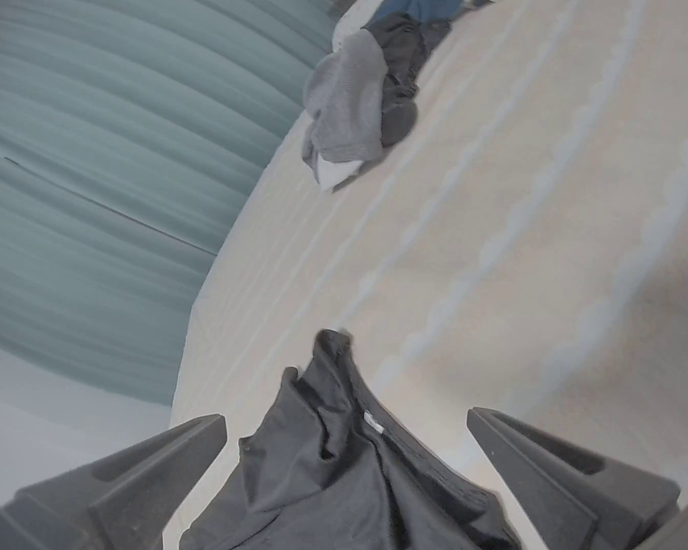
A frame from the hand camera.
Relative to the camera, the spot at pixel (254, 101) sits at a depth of 1.21 meters.
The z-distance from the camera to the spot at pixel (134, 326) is 1.55 meters.
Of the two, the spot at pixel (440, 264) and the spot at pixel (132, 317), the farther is the spot at pixel (132, 317).
